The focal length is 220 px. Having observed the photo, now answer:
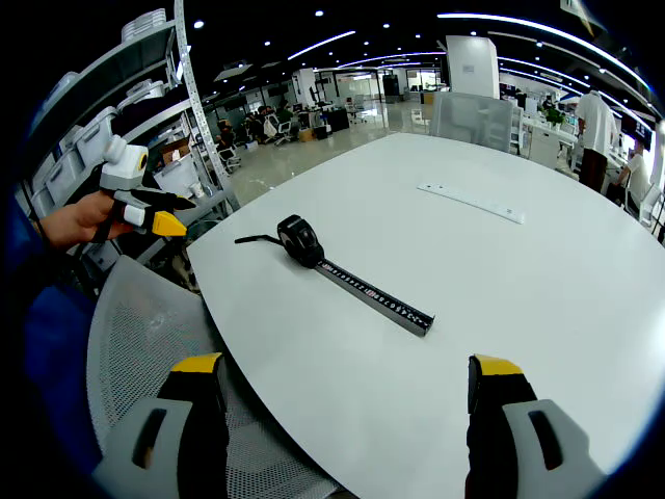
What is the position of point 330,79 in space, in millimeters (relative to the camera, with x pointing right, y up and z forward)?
(-280, 5109, 4954)

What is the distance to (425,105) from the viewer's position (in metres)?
4.901

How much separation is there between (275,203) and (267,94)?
683.7cm

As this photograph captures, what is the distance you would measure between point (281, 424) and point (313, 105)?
6.233 m

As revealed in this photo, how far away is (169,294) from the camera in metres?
0.318

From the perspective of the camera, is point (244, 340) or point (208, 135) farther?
point (208, 135)

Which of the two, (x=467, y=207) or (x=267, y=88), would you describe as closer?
(x=467, y=207)

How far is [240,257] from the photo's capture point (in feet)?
1.552

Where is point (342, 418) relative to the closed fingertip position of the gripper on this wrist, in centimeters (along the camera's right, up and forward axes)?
(-0.2, -12.7, 7.9)

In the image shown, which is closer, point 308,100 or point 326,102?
point 326,102

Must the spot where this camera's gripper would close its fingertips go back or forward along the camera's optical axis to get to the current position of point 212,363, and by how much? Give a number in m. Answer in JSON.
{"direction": "back", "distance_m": 0.044}

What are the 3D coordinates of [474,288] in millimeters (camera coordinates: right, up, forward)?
(208, -52, 296)

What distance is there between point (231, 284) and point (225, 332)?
0.380 feet

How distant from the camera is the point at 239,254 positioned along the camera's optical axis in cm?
48.1

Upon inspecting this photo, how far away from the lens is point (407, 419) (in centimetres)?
18.9

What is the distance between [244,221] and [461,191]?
0.606 metres

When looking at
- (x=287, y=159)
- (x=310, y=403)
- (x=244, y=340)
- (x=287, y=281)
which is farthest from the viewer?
(x=287, y=159)

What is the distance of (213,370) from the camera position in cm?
7.7

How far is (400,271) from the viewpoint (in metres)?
0.353

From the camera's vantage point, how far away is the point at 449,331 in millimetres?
259

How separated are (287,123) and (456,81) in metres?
4.207

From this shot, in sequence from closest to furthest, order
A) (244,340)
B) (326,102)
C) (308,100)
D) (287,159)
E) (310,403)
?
(310,403)
(244,340)
(287,159)
(326,102)
(308,100)

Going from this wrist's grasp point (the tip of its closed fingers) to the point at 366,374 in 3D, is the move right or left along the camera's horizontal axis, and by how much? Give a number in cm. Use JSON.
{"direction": "right", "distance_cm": 2.8}

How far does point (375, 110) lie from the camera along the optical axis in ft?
16.811

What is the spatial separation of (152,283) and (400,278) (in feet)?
1.444

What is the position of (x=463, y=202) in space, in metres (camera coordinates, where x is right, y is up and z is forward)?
(0.299, 0.128, 0.466)

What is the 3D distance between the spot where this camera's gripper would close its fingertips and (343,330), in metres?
0.175
